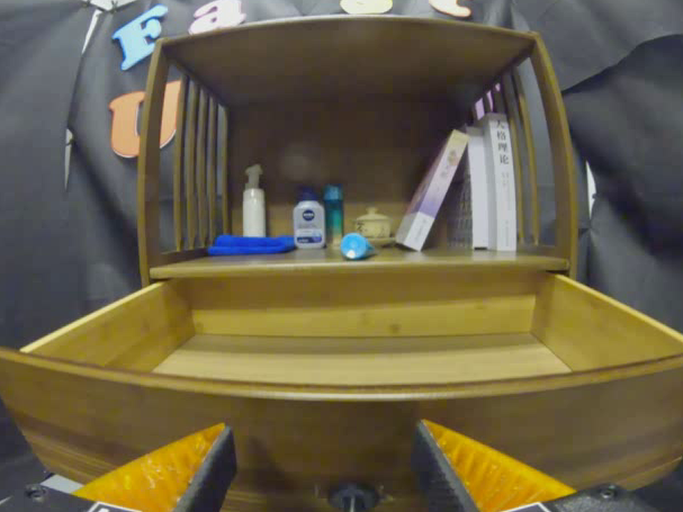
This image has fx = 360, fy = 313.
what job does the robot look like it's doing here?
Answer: Opening or closing a drawer
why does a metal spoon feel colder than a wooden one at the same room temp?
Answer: Metal conducts heat away from your hand faster than wood does.
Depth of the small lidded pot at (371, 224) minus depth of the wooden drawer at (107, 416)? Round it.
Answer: 52 cm
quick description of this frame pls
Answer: A gripper with orange fingers is at the front of a pulled-out wooden drawer, below a shelf holding bottles, a blue cloth, a small lidded pot and some books or boxes.
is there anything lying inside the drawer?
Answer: No, it looks empty
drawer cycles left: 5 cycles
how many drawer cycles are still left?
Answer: There are 5 cycles left.
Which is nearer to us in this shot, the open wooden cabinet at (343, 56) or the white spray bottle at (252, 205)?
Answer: the open wooden cabinet
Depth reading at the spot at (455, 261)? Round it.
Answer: 40 cm
